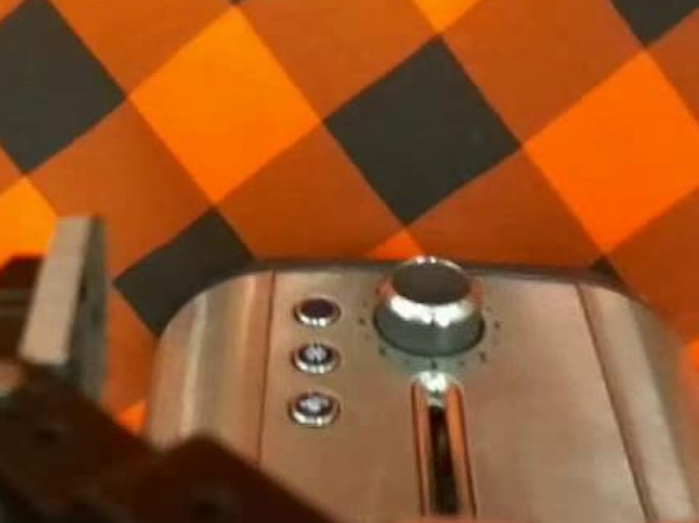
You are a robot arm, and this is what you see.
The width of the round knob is 24 millimetres.
